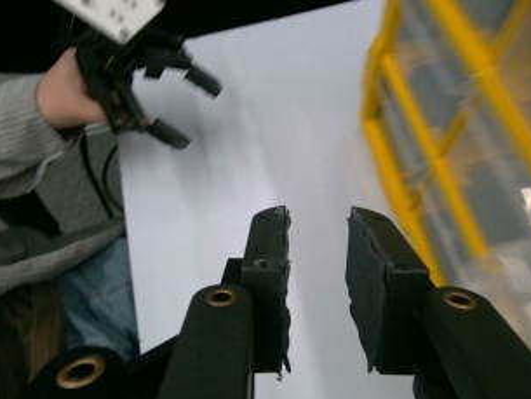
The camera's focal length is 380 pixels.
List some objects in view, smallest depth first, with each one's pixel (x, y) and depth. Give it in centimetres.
- clear plastic bin: [432, 70], 28.4 cm
- clear plastic bin: [408, 154], 34.5 cm

